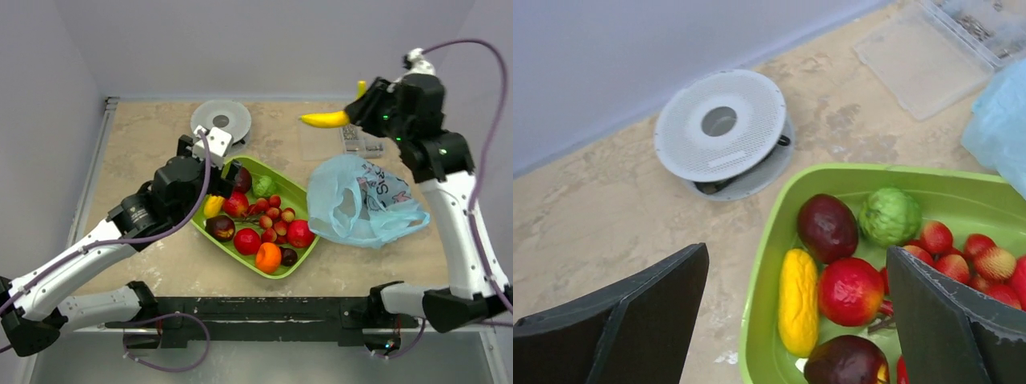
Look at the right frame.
Quick check: fingertips to the dark purple-brown fruit @ (x=827, y=227), along the approach axis, how far?
(A) 15.8 centimetres
(B) 29.2 centimetres
(C) 53.9 centimetres
A
How far away does the lumpy green ball @ (x=889, y=216) sit from the point where this was shot?
(A) 39.1 centimetres
(B) 75.8 centimetres
(C) 147.1 centimetres
A
Right or left: which way to slide the gripper toward the lumpy green ball @ (x=889, y=216)?
(A) right
(B) left
A
Determine if the dark purple-brown fruit @ (x=827, y=227) is positioned left of the end effector.
(A) No
(B) Yes
A
